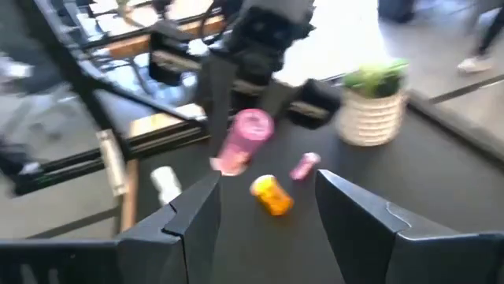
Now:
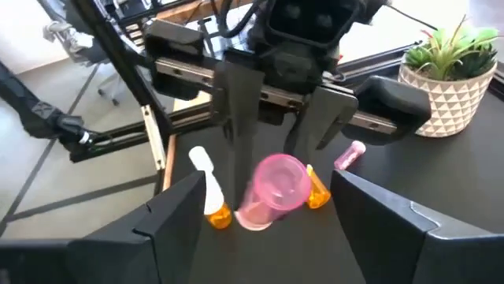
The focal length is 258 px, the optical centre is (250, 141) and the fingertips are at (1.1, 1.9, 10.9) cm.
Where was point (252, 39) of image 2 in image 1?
[229, 42]
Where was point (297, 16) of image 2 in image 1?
[260, 30]
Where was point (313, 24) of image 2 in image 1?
[271, 36]
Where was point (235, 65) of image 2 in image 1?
[217, 57]
